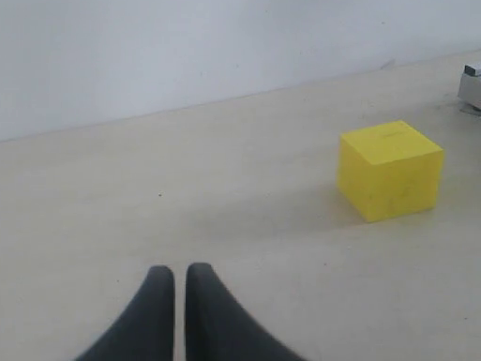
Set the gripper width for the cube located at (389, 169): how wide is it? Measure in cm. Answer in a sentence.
A gripper closing on the cube located at (389, 169) needs an opening of about 9.1cm.
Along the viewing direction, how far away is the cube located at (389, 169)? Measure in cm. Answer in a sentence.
The camera is separated from the cube located at (389, 169) by 36.6cm.
